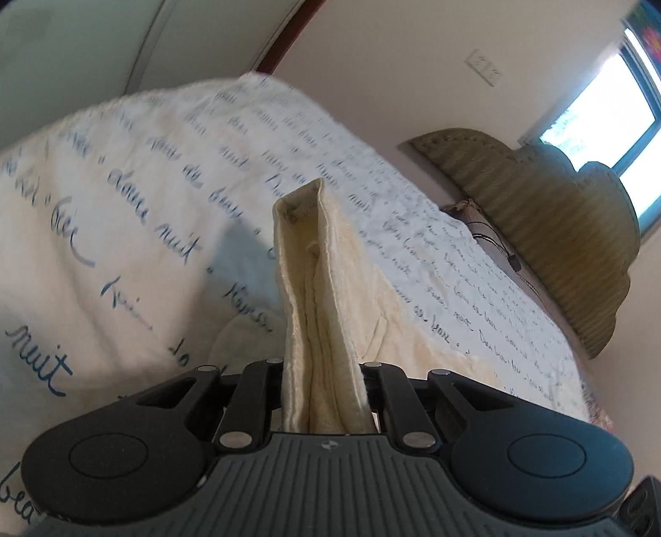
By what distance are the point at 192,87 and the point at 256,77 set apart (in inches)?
8.41

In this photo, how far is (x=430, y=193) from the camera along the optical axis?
1.463m

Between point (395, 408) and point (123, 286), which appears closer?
point (395, 408)

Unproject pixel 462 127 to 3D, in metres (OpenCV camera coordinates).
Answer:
(0.613, -0.658, 1.255)

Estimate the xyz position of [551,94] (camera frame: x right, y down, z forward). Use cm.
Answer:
(106.4, -84.8, 104.5)

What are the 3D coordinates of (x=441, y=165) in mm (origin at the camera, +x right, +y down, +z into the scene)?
(516, -486, 1346)

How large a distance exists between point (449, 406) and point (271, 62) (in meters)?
1.553

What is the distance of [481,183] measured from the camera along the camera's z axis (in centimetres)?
134.5

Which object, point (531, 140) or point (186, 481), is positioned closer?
point (186, 481)

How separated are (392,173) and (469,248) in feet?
0.834

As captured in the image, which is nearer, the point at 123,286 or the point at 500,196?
the point at 123,286

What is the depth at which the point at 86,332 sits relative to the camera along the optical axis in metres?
0.131

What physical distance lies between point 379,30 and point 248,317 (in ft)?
4.674

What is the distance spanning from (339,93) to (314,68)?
172 mm

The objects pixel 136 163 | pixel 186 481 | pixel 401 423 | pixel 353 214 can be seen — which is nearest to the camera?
pixel 186 481

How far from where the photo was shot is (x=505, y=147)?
122.4 cm

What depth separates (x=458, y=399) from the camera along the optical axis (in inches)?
3.03

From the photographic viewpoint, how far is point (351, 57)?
1.182 meters

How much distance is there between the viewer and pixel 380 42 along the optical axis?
1.114m

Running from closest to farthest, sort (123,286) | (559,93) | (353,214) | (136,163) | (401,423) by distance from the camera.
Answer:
(401,423) < (123,286) < (136,163) < (353,214) < (559,93)

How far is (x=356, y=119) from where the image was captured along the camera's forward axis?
4.416ft

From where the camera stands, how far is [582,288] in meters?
1.485

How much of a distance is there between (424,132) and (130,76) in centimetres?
121.2
